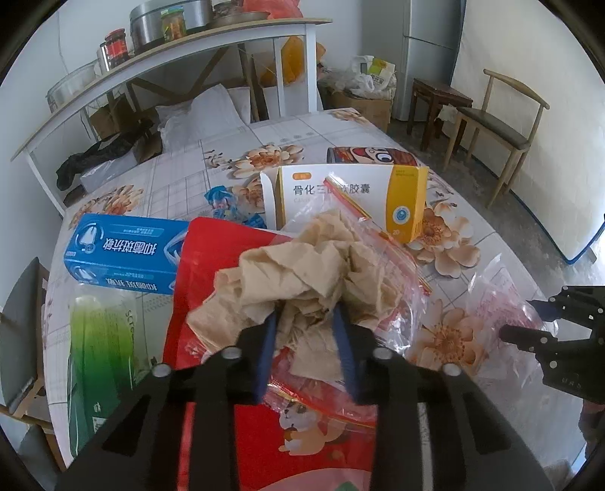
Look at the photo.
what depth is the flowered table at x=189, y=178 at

Roughly 30.8 centimeters from the viewpoint.

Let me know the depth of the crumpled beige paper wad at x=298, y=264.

Maybe 10.0 centimeters.

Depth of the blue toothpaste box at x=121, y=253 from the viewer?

The depth is 11.8 centimeters.

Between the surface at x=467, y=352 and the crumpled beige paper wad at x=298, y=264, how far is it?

Around 16.2 centimeters, point to point.

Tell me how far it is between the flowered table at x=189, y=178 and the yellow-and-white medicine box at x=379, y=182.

That's roughly 27.7 centimeters.

